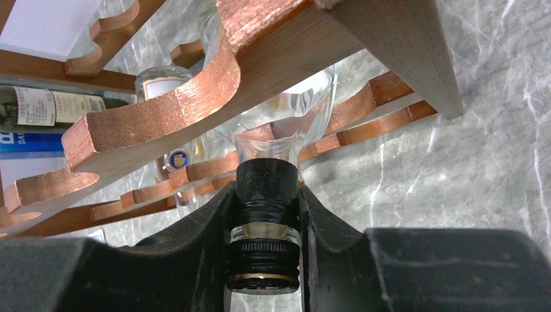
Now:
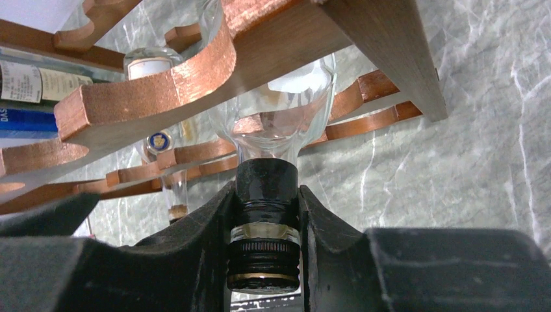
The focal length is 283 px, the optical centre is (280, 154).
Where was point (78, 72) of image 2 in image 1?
[90, 92]
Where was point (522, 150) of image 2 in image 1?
[538, 176]
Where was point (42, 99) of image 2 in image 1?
[56, 122]
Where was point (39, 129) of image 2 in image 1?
[55, 149]
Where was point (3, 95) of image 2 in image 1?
[19, 121]
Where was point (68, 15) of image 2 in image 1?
[78, 37]
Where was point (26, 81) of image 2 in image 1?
[41, 106]
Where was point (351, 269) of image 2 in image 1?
on the gripper
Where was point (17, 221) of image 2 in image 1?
hidden
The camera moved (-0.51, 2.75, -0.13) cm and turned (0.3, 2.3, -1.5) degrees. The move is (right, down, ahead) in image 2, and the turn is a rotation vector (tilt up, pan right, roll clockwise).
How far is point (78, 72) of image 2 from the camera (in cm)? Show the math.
Match in image 1: (90, 92)
Lens distortion: small
Corrected for the turn = (90, 92) rotated by (-0.3, -2.3, 1.5) degrees = (75, 87)
Parallax in y = 87 - 72 = 15 px
Pixels from centre = 87 - 154 = -67 px
Depth = (focal length * move down - pixels from centre * move ahead) / parallax = (283 * 2.75 - (-67) * (-0.13)) / 15 = (778.25 - 8.71) / 15 = 769.54 / 15 = 51.3 cm
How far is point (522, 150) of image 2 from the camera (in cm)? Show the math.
Match in image 1: (538, 176)
Lens distortion: small
Corrected for the turn = (538, 176) rotated by (-0.3, -2.3, 1.5) degrees = (517, 183)
Parallax in y = 183 - 150 = 33 px
Pixels from centre = 183 - 154 = 29 px
Depth = (focal length * move down - pixels from centre * move ahead) / parallax = (283 * 2.75 - 29 * (-0.13)) / 33 = (778.25 - (-3.77)) / 33 = 782.02 / 33 = 23.7 cm
